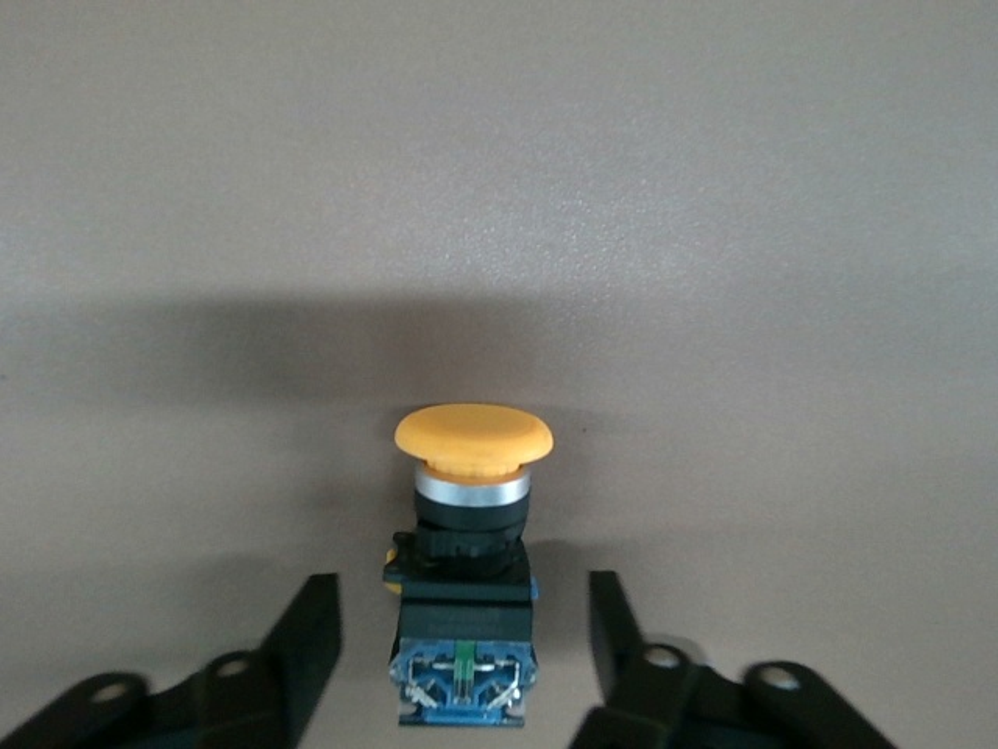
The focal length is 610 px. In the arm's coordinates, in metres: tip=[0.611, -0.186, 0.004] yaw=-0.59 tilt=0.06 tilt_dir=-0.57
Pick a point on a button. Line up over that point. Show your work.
Button: at (465, 579)
Going straight down, the gripper lands at: (463, 596)
Offset right in the picture ≈ 0.002 m
Offset up in the picture ≈ 0.016 m
Picture right, in the arm's axes = (cos(yaw), sin(yaw)) = (cos(-0.59), sin(-0.59)) = (0.831, -0.556)
Picture up, in the arm's axes = (-sin(yaw), cos(yaw)) = (0.556, 0.831)
Move = offset right · picture right + offset up · picture up = 0.002 · (0.831, -0.556) + 0.016 · (0.556, 0.831) = (0.011, 0.012) m
Target = tip + move = (0.611, -0.186) + (0.011, 0.012) = (0.622, -0.174) m
Length of the move = √(0.011² + 0.012²) = 0.016 m
Lined up to begin with (within 0.02 m)? 0.016 < 0.02, so yes
